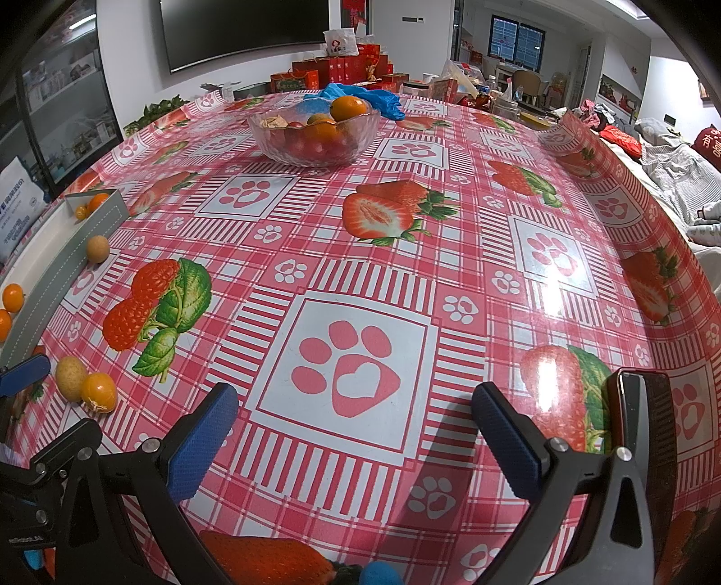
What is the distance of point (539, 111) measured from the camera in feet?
1.936

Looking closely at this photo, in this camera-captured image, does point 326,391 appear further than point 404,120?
No

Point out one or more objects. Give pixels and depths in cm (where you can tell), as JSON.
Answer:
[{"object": "glossy strawberry-print bench", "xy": [451, 279], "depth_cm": 15.3}, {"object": "glass bowl", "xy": [316, 130]}]

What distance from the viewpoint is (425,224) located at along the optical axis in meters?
0.181

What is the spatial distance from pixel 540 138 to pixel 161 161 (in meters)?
0.645

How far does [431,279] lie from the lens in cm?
15.2

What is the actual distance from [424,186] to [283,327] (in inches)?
6.57

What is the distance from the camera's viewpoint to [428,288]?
0.148 metres

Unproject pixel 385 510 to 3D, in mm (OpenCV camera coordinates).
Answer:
(13, 78, 86)

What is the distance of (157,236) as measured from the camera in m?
0.186

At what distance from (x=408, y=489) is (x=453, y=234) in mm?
156

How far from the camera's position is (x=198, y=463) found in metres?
0.069

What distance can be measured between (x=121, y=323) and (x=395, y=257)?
18.5 centimetres

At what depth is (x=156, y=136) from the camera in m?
0.366

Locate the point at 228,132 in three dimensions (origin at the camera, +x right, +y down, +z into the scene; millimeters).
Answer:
(-194, -272, 335)

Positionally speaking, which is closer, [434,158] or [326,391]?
[326,391]

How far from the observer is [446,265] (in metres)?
0.159

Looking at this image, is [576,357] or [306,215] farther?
[306,215]
